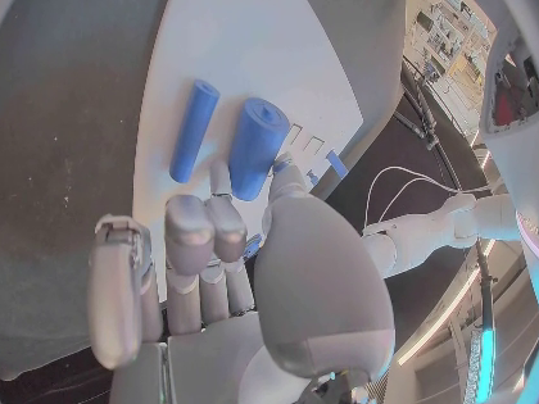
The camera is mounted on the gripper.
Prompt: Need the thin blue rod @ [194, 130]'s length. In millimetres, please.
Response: About 49 mm

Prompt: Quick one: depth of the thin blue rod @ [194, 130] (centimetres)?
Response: About 8.3 cm

